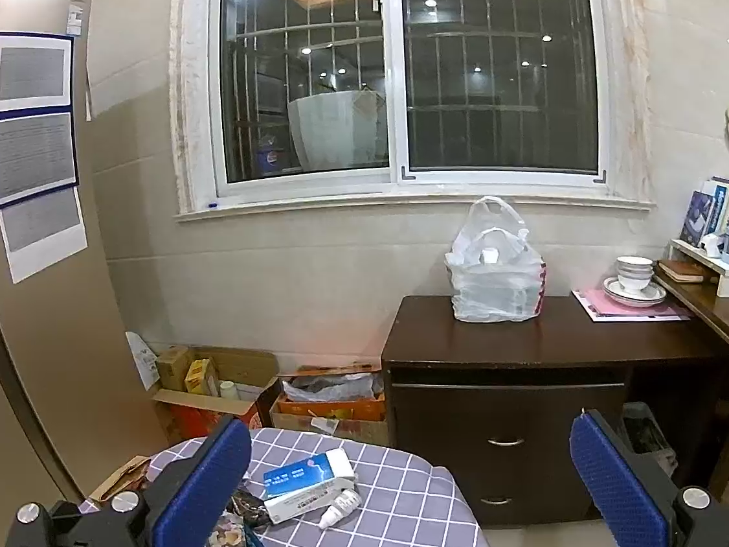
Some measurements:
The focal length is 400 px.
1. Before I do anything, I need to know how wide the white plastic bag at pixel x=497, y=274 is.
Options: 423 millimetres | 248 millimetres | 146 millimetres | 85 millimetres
248 millimetres
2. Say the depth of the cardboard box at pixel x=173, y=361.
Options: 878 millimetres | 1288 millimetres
1288 millimetres
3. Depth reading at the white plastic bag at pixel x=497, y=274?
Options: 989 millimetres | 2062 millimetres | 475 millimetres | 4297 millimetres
989 millimetres
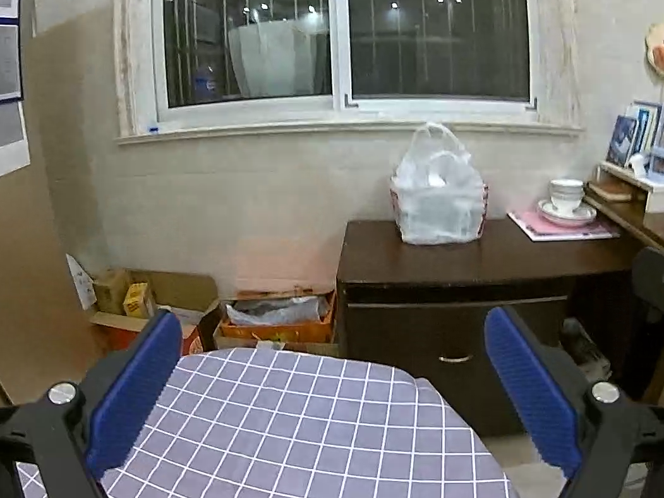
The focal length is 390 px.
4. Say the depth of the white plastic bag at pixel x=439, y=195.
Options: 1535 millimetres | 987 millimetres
987 millimetres
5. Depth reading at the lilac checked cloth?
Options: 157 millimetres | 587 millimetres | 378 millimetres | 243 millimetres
378 millimetres
